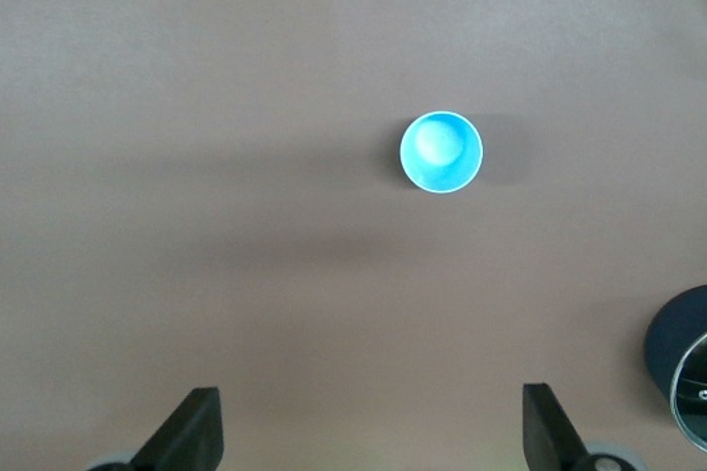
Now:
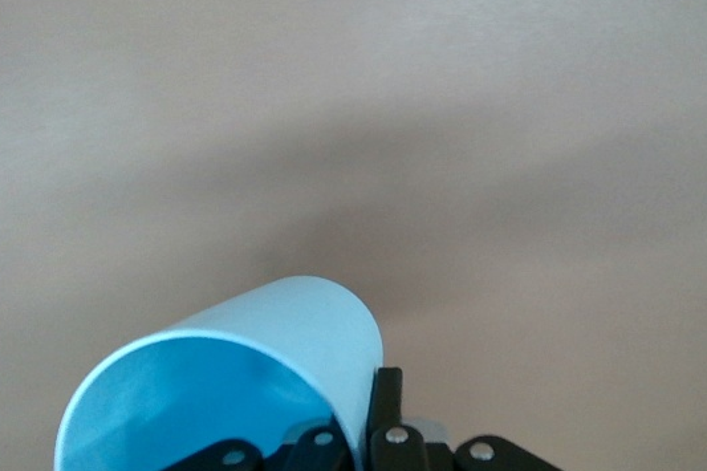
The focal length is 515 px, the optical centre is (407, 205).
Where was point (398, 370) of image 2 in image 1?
on the gripper
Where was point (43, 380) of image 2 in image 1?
[221, 175]
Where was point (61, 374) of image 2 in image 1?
[234, 174]
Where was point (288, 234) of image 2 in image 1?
[402, 117]
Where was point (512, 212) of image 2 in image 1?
[533, 136]
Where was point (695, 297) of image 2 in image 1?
[625, 213]
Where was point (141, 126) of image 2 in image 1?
[336, 33]
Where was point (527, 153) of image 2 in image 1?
[550, 103]
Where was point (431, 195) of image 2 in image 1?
[491, 114]
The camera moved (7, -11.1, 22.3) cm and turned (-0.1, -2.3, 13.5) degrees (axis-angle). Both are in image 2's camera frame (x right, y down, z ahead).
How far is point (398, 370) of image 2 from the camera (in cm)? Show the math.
In image 1: it moves with the camera, so can't triangulate
Depth ≈ 15.5 cm
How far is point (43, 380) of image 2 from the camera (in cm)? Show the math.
In image 1: (221, 175)
Lens distortion: small
Corrected for the turn = (221, 175) rotated by (0.1, 2.3, -13.5) degrees = (242, 216)
Parallax in x = 242 − 43 = 199 px
Pixels from centre = 242 − 407 = -165 px
Depth = (focal length × move right − pixels from centre × move ahead) ÷ parallax = (515 × 7 − (-165) × 22.3) ÷ 199 = (3605 − (-3679.5)) ÷ 199 = 7284.5 ÷ 199 = 36.6 cm
